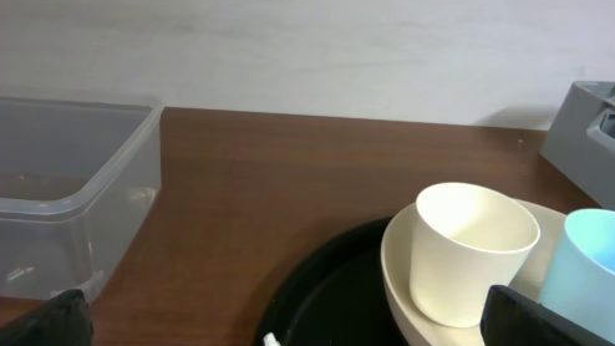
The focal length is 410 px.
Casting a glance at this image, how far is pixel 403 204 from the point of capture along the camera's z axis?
0.431 m

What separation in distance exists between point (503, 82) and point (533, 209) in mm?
329

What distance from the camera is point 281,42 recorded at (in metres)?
0.569

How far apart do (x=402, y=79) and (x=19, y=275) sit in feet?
1.707

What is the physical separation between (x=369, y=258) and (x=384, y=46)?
0.344m

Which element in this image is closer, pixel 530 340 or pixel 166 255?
pixel 530 340

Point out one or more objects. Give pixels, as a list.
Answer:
- clear tub (4,192)

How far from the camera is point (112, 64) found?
1.876 feet

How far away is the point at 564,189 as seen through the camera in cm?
48.3

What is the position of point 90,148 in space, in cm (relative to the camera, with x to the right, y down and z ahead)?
(-22.8, -2.6, 41.2)

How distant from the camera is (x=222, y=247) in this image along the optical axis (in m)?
0.354

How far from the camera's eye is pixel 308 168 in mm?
478

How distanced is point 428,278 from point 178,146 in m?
0.348

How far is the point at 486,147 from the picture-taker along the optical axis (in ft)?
1.866

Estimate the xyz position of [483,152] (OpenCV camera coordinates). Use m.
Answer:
(0.236, -0.028, 0.553)

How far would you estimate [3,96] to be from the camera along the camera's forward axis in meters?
0.388

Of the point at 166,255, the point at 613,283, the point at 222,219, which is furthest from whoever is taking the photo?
the point at 222,219

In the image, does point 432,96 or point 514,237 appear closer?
point 514,237
